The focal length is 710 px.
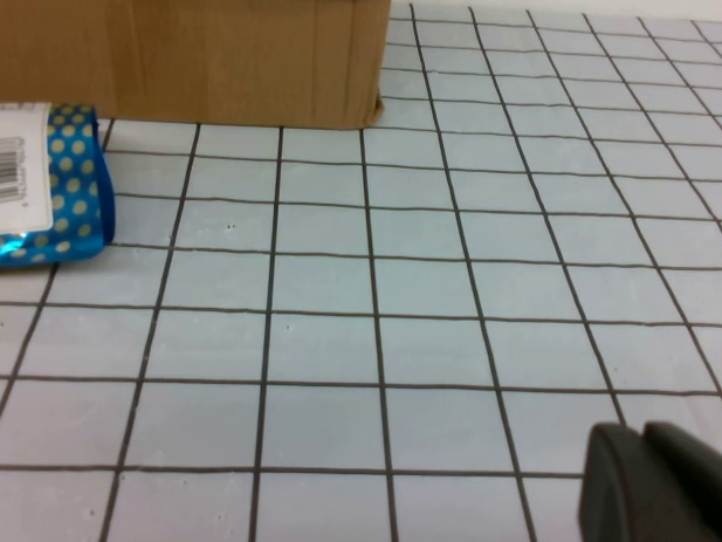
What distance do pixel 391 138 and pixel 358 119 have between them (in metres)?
0.023

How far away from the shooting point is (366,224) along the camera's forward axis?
0.371 m

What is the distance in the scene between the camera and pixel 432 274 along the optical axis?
0.348 meters

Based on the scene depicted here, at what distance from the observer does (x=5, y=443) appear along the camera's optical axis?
259mm

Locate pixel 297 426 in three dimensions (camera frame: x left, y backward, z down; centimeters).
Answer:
(2.5, -27.6, 6.1)

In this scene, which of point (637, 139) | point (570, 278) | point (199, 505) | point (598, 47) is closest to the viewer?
point (199, 505)

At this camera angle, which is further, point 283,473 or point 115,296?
point 115,296

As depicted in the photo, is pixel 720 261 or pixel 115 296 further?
pixel 720 261

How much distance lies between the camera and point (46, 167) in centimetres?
30.6

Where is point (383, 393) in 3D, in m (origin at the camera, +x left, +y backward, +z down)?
(-0.009, -0.292, 0.051)

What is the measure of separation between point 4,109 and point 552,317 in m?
0.270

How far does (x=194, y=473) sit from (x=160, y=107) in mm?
233

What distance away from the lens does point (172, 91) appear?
404 mm

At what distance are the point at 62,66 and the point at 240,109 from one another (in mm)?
97

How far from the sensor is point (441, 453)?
10.80 inches

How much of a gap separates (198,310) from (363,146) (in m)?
0.159

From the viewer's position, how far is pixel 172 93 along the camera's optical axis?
40.5 cm

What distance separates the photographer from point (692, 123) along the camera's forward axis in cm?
47.9

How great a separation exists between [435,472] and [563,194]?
20.2 centimetres

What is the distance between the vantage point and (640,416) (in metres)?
0.298

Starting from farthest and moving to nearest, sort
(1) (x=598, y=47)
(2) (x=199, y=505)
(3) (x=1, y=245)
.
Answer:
(1) (x=598, y=47), (3) (x=1, y=245), (2) (x=199, y=505)

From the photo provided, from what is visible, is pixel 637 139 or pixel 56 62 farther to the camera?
pixel 637 139

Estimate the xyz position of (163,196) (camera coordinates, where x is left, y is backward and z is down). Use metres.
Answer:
(0.103, -0.370, -0.039)
